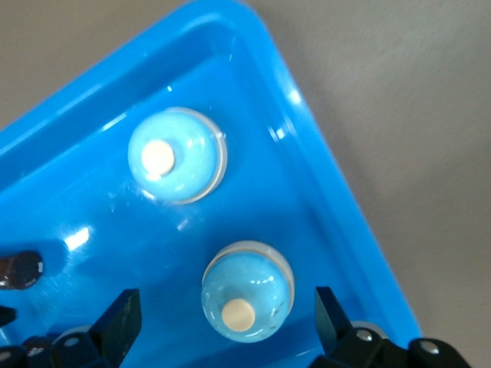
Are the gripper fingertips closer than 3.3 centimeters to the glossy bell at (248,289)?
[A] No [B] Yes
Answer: B
